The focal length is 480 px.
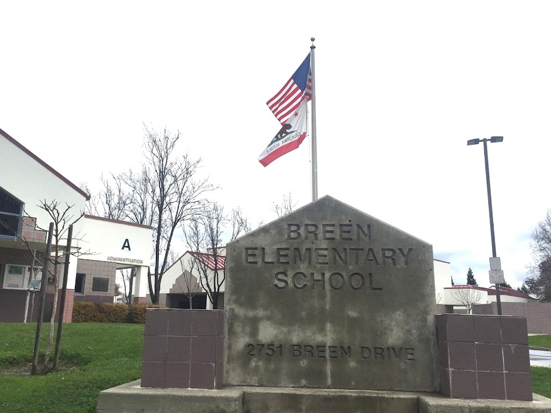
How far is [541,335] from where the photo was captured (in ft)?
100

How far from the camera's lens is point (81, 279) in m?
33.0

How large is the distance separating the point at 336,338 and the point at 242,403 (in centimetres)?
154

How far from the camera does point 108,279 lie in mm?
34492

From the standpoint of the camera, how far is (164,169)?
3504cm

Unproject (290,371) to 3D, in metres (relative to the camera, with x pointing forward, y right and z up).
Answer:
(6.73, 0.21, -2.31)

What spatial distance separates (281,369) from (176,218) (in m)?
28.6

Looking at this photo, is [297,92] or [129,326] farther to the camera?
[129,326]

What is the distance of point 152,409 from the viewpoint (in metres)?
6.13

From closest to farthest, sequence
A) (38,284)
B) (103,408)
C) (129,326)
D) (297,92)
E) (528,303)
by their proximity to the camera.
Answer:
(103,408)
(297,92)
(129,326)
(38,284)
(528,303)

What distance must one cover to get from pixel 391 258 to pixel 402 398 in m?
1.90

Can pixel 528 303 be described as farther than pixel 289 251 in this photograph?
Yes

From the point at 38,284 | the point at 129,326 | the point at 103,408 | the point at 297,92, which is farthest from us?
the point at 38,284

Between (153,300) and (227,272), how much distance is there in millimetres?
28160

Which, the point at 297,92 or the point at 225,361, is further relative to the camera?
the point at 297,92

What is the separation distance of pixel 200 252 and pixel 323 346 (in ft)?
77.2

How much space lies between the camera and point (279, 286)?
699cm

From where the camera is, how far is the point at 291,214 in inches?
289

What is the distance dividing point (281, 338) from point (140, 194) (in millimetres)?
32077

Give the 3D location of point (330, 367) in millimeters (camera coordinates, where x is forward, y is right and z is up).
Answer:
(6688, 772, -2249)

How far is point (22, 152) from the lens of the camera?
19.6 meters

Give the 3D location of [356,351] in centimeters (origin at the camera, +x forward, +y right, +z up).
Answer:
(671, 113, -203)

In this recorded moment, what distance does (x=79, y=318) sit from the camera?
2160cm
